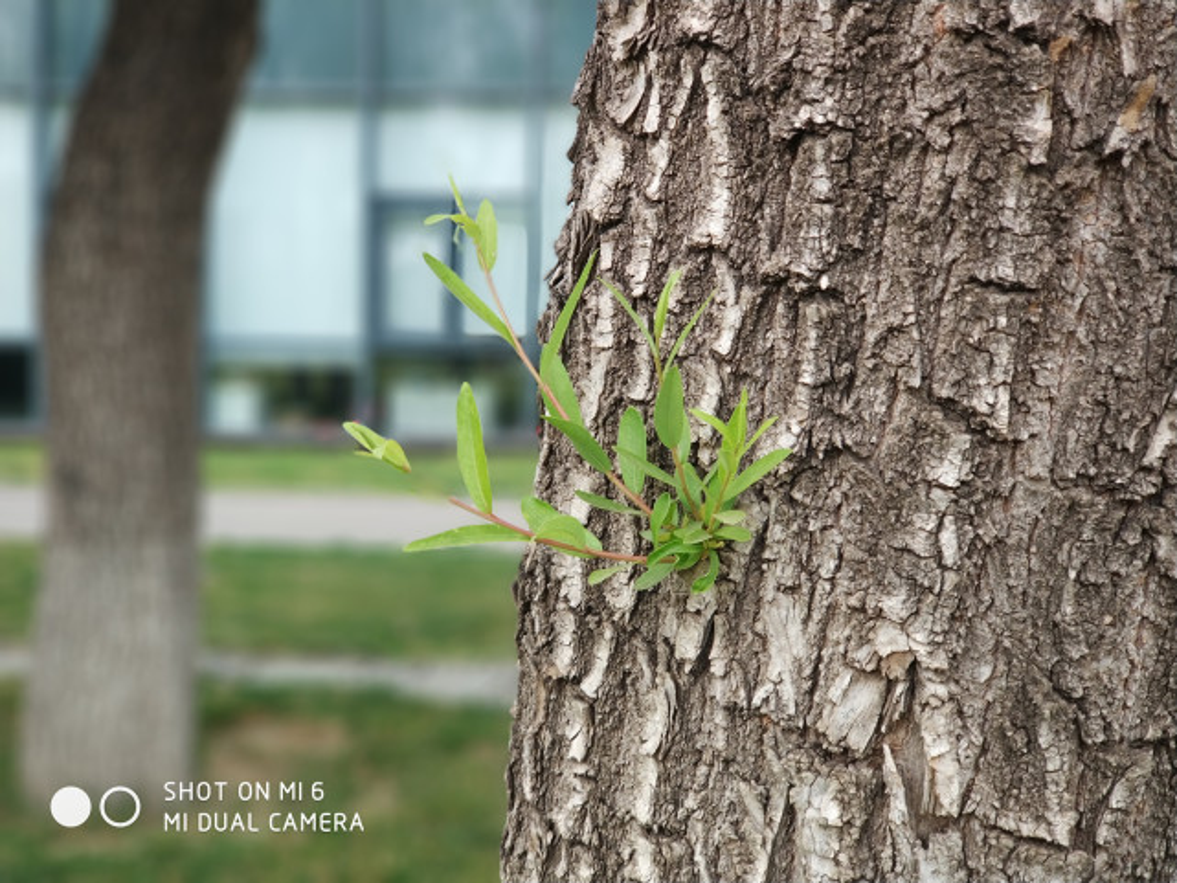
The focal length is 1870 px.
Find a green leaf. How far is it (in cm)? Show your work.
Position in the image: (472, 450)
Opposite edges: (463, 384), (483, 511)
Apparent span = √((483 − 463)² + (511 − 384)²) = 129 px
True span ≈ 5.0 cm
Depth = focal length × true span ÷ apparent span = 1870 × 5.0 ÷ 129 = 72.5 cm
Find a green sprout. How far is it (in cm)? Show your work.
Position in the image: (674, 489)
Opposite edges: (425, 257), (744, 540)
Apparent span = √((744 − 425)² + (540 − 257)²) = 426 px
True span ≈ 16.6 cm
Depth = focal length × true span ÷ apparent span = 1870 × 16.6 ÷ 426 = 72.9 cm
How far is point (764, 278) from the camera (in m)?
0.75
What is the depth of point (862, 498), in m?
0.74
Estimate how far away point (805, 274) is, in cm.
74.4
